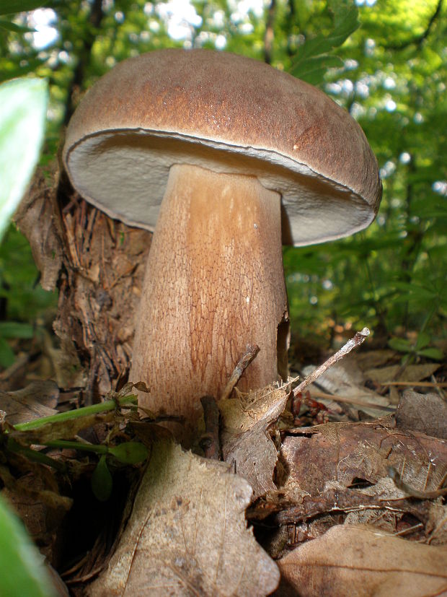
### Of the curled dry leaf located at (252,435) and the mushroom located at (215,205), is the latter farther from the camera? (yes/no)
Yes

### which is nearer, pixel (158,108) or the mushroom stem
Pixel (158,108)

### Pixel (236,502) and pixel (195,112): how much farther off is the second one in centimeters?
3.6 centimeters

### What is the direct line distance between pixel (236,502) and the mushroom stem located at (210,292) in centimeters?
8.2 centimeters

### Tell me the distance from the viewpoint to pixel (147,502). (in centimeters)
12.2 centimeters

### I'm wondering how far the mushroom located at (215,205) is from the curled dry leaf located at (252,435). (in centimeters)
8.6 centimeters

